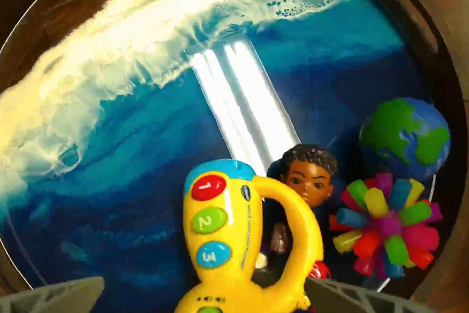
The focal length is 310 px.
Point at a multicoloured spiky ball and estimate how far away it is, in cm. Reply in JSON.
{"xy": [383, 220], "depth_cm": 18.8}
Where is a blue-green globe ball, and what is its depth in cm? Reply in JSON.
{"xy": [405, 134], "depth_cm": 19.0}
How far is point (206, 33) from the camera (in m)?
0.257
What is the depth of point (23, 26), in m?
0.255
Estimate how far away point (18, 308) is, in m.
0.079
